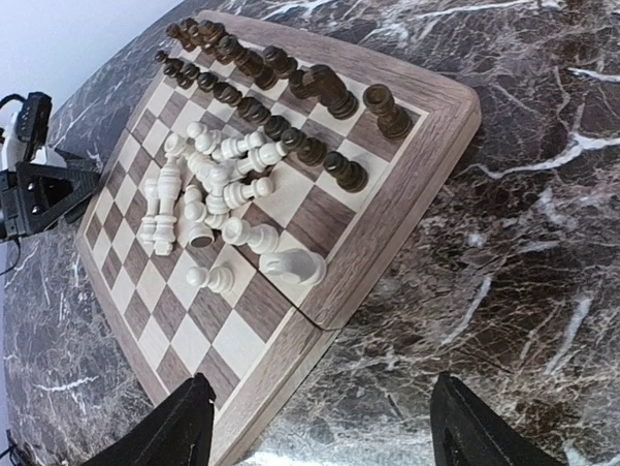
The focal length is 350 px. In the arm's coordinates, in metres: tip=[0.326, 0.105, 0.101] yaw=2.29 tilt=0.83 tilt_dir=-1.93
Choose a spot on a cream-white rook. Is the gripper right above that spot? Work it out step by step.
Cream-white rook: at (299, 267)
Where the gripper would land: (403, 358)
Offset right in the picture ≈ -0.038 m
Offset up in the picture ≈ 0.046 m
Picture right, in the arm's axes = (cos(yaw), sin(yaw)) = (cos(2.29), sin(2.29)) = (-0.659, 0.752)
Picture up, in the arm's axes = (-sin(yaw), cos(yaw)) = (-0.752, -0.659)
Move = offset right · picture right + offset up · picture up = -0.038 · (-0.659, 0.752) + 0.046 · (-0.752, -0.659) = (-0.010, -0.059) m
New position = tip + move = (0.326, 0.105) + (-0.010, -0.059) = (0.316, 0.046) m
Length of the move = √((-0.010)² + (-0.059)²) = 0.060 m
Lined up (within 0.02 m)? 0.060 ≥ 0.02, so no
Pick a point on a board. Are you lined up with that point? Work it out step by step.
Board: at (255, 339)
Where the gripper would land: (403, 358)
Offset right in the picture ≈ -0.074 m
Offset up in the picture ≈ 0.010 m
Picture right, in the arm's axes = (cos(yaw), sin(yaw)) = (cos(2.29), sin(2.29)) = (-0.659, 0.752)
Picture up, in the arm's axes = (-sin(yaw), cos(yaw)) = (-0.752, -0.659)
Move = offset right · picture right + offset up · picture up = -0.074 · (-0.659, 0.752) + 0.010 · (-0.752, -0.659) = (0.041, -0.062) m
New position = tip + move = (0.326, 0.105) + (0.041, -0.062) = (0.367, 0.043) m
Length of the move = √(0.041² + (-0.062)²) = 0.074 m
Lined up (within 0.02 m)? 0.074 ≥ 0.02, so no
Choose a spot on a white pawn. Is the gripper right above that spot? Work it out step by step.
White pawn: at (262, 238)
Where the gripper would land: (403, 358)
Offset right in the picture ≈ -0.062 m
Offset up in the picture ≈ 0.063 m
Picture right, in the arm's axes = (cos(yaw), sin(yaw)) = (cos(2.29), sin(2.29)) = (-0.659, 0.752)
Picture up, in the arm's axes = (-sin(yaw), cos(yaw)) = (-0.752, -0.659)
Move = offset right · picture right + offset up · picture up = -0.062 · (-0.659, 0.752) + 0.063 · (-0.752, -0.659) = (-0.007, -0.088) m
New position = tip + move = (0.326, 0.105) + (-0.007, -0.088) = (0.319, 0.017) m
Length of the move = √((-0.007)² + (-0.088)²) = 0.088 m
Lined up (within 0.02 m)? 0.088 ≥ 0.02, so no
